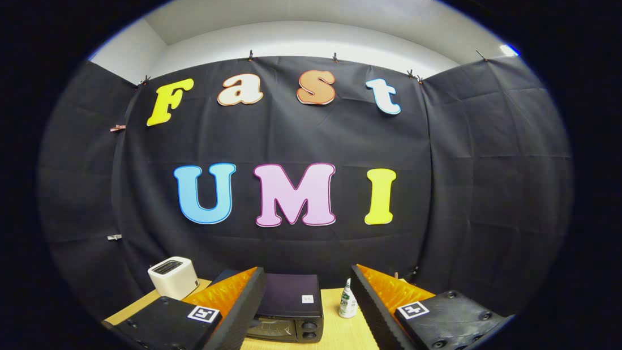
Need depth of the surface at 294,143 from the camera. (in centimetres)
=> 87.9 centimetres
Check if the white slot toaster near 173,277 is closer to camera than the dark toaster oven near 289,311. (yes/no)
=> no
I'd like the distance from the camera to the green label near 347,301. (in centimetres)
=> 45.6 centimetres
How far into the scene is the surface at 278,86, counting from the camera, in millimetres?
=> 912 millimetres
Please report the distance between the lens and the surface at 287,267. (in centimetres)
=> 78.9 centimetres
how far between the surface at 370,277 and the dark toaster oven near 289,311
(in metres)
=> 0.358 metres
